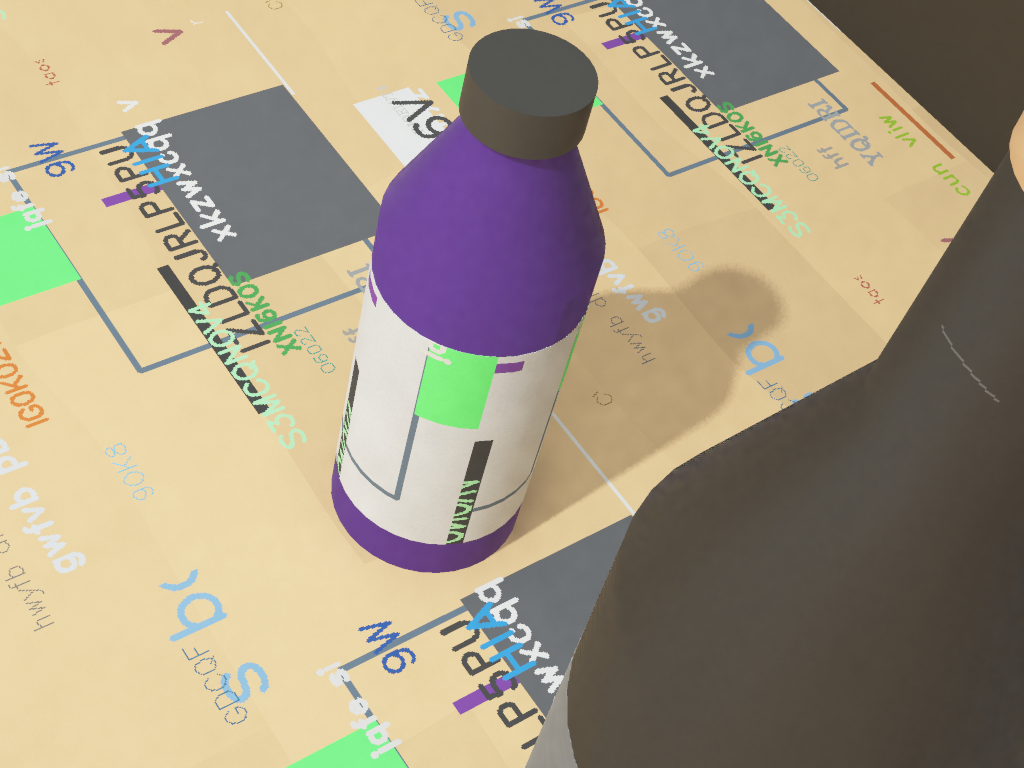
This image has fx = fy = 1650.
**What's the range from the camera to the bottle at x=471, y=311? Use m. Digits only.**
0.392

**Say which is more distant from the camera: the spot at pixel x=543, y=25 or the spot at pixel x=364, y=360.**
spot at pixel x=543, y=25

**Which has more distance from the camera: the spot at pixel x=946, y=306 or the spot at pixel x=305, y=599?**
spot at pixel x=305, y=599

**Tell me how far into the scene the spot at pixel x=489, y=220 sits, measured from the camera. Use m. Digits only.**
0.382

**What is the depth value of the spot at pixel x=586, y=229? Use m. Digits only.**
0.397

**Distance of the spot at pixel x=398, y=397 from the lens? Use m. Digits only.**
0.425

